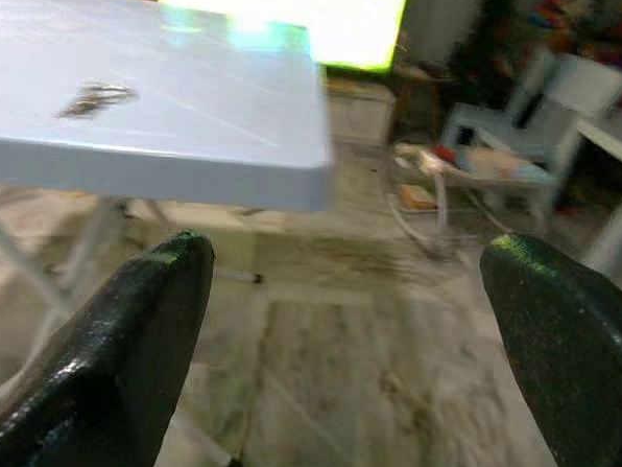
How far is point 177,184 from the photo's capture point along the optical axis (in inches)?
12.59

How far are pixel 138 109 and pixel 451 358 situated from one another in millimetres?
952

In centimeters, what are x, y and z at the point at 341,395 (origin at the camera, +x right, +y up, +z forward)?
(6.7, -35.7, 94.7)

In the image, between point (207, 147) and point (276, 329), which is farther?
point (276, 329)

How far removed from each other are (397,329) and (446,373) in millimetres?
160

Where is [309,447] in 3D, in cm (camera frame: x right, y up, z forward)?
(-0.4, -42.7, 85.6)

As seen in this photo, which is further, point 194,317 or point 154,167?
point 154,167

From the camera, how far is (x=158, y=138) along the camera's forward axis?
1.063ft

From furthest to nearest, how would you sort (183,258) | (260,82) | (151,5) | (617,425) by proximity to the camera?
(151,5) → (260,82) → (183,258) → (617,425)

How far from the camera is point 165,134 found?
13.04 inches

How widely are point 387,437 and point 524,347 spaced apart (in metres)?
0.904

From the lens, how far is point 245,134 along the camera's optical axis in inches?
13.83

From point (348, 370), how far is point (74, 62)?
2.681 ft

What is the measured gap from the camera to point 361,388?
967 mm

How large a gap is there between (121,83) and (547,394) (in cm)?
44.8

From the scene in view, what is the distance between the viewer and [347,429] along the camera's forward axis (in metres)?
0.888

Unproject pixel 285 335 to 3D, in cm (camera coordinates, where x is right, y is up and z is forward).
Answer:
(-6.4, -25.2, 105.7)

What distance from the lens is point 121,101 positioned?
37.4cm

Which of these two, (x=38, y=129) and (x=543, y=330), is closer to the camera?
(x=543, y=330)

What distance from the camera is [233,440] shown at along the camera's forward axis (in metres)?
0.852

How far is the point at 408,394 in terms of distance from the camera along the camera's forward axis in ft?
3.175

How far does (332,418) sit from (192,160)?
752 mm

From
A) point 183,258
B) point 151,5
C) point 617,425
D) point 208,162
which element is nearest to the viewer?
point 617,425
